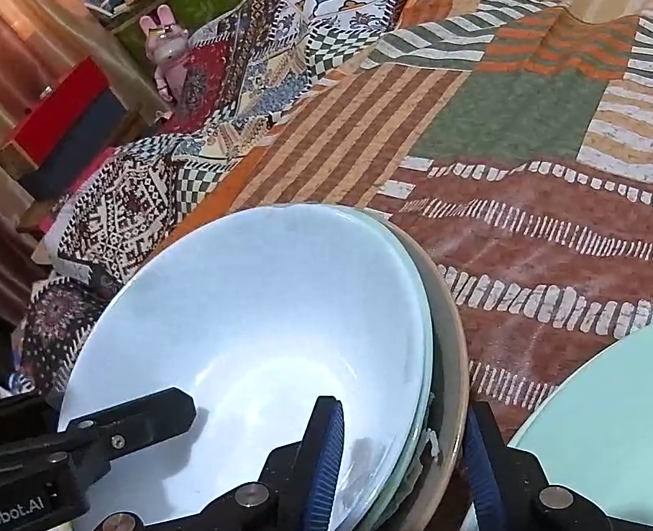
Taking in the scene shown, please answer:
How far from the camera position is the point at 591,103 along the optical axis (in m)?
0.218

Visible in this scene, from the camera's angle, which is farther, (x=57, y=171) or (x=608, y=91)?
(x=57, y=171)

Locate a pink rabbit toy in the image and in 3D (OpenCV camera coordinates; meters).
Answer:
(166, 37), at (-0.347, -0.472, 0.797)

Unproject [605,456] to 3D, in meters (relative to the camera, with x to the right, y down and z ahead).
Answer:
(0.078, 0.054, 0.099)

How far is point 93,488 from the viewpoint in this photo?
0.133 metres

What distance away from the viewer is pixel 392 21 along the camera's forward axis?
1.847 feet

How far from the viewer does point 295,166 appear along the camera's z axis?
1.013 ft

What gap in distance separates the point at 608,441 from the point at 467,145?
189 mm

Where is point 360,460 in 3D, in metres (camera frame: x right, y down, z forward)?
(0.010, 0.062, 0.132)

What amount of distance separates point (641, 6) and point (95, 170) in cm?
84.3

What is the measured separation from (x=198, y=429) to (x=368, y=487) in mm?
104

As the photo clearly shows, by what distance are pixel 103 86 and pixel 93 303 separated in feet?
1.913

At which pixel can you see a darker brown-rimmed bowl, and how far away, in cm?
(446, 404), 10.7 cm

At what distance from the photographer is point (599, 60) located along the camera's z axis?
0.242 m

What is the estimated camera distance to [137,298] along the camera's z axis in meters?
0.181

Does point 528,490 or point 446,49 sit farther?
point 446,49

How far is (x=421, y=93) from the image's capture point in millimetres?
302

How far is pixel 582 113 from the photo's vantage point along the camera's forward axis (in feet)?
0.705

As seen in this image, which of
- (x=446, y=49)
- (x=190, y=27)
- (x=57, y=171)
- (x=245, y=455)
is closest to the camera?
(x=245, y=455)
